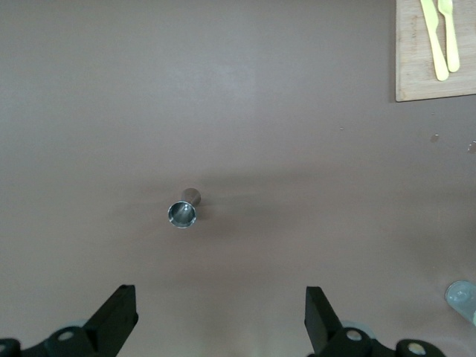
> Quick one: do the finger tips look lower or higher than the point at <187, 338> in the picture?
higher
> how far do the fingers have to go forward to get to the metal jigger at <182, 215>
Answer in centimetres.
34.0
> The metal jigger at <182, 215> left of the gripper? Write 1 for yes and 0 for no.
1
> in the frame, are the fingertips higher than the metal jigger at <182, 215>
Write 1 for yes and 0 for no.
0
